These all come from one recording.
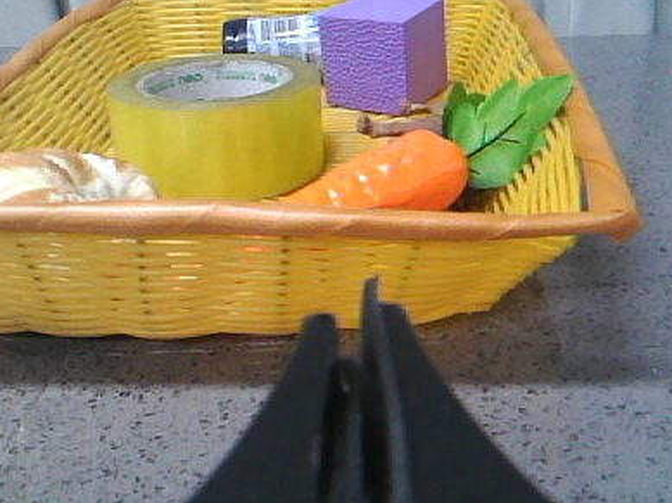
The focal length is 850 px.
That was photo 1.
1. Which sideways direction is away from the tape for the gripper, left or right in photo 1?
right
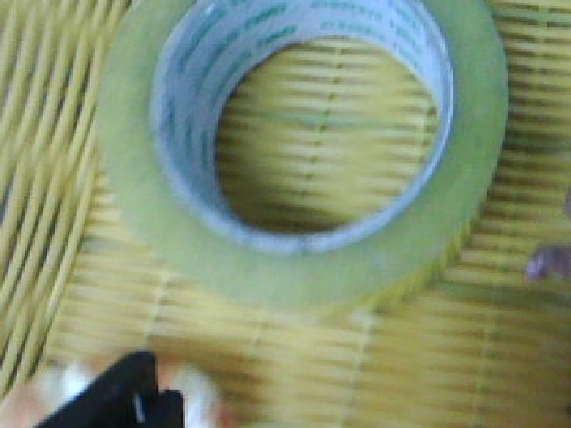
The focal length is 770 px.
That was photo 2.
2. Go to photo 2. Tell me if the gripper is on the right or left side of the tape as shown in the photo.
left
